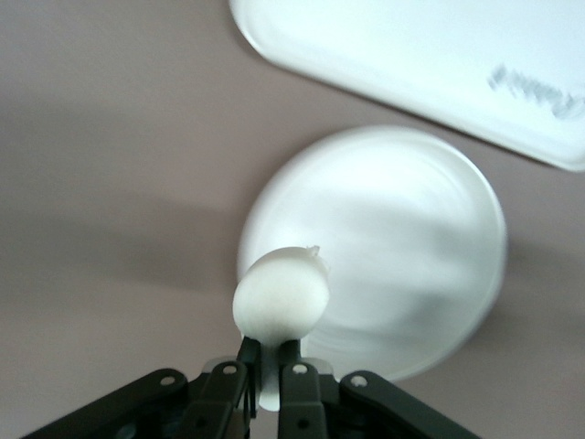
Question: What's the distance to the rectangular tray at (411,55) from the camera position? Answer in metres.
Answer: The rectangular tray at (411,55) sits about 0.239 m away.

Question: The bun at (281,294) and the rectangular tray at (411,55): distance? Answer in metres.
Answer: It's about 0.194 m.

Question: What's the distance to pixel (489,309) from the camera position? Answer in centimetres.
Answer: About 31.0 cm from the camera.

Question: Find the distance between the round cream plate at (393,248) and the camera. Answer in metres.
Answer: 0.274 m.

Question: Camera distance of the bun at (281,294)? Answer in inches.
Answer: About 5.4 in.

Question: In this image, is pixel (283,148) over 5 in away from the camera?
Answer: yes

